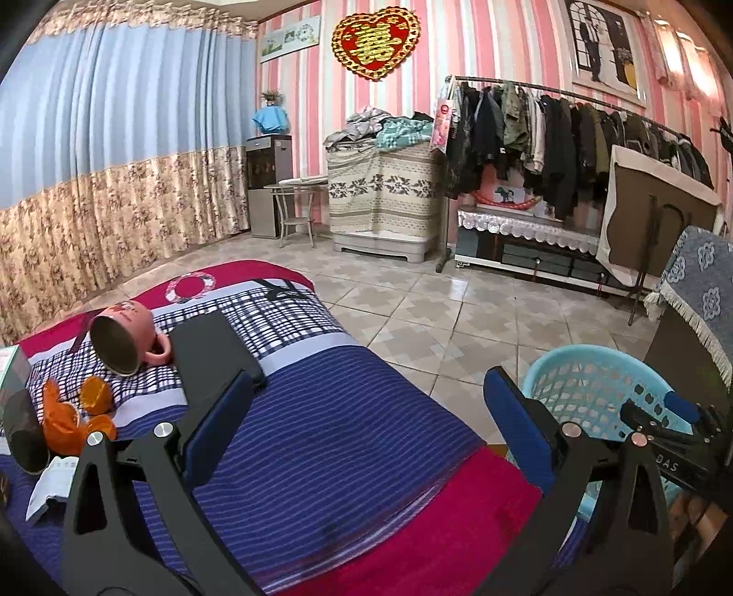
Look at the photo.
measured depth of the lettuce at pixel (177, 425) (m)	Not found
bed position in the image	(330, 440)
3D dist point (271, 221) to point (331, 360) (m)	2.58
